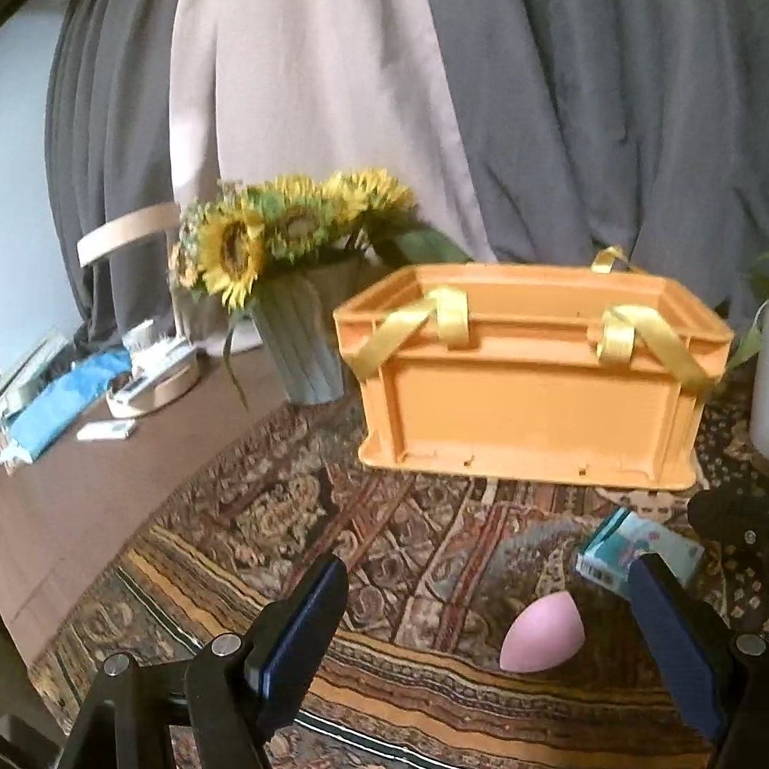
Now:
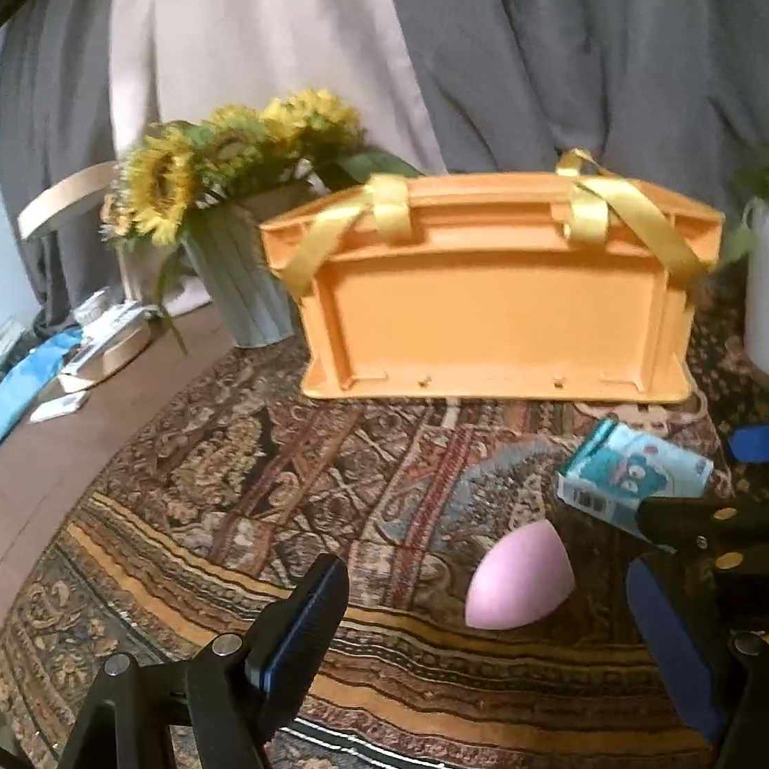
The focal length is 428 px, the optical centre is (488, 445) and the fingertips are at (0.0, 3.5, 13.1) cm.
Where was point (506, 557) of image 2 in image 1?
[533, 617]
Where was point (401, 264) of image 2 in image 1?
[457, 364]
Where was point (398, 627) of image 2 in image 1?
[445, 667]
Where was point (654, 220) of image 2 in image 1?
[672, 343]
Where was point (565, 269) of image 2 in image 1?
[595, 378]
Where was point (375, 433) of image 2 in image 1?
[424, 504]
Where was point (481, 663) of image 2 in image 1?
[510, 697]
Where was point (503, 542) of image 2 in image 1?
[531, 605]
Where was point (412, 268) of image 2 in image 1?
[466, 368]
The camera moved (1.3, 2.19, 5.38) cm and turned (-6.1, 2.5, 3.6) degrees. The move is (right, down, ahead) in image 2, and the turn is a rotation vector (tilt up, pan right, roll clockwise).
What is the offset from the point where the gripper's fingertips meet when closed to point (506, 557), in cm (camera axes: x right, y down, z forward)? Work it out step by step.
Same point in image 1: (533, 617)
Lens distortion: too large to triangulate
Depth ≈ 16.5 cm
Right of the camera = (x - centre x) * depth / focal length = (506 - 488) * 16.5 / 428 = 0.7 cm
Down from the camera = (y - centre y) * depth / focal length = (557 - 445) * 16.5 / 428 = 4.3 cm
Offset = (right, down, depth) - fingertips = (0.7, 4.3, 16.5) - (0.0, 3.5, 13.1) = (0.7, 0.8, 3.4) cm
Is that point where the fingertips would close? no
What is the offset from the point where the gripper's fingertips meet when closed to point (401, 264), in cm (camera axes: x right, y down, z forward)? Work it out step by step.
Same point in image 1: (457, 364)
Lens distortion: too large to triangulate
Depth ≈ 24.3 cm
Right of the camera ≈ -5.4 cm
Down from the camera ≈ -11.2 cm
Offset = (right, down, depth) - fingertips = (-5.4, -11.2, 24.3) - (0.0, 3.5, 13.1) = (-5.4, -14.7, 11.2) cm
Is that point where the fingertips would close? no
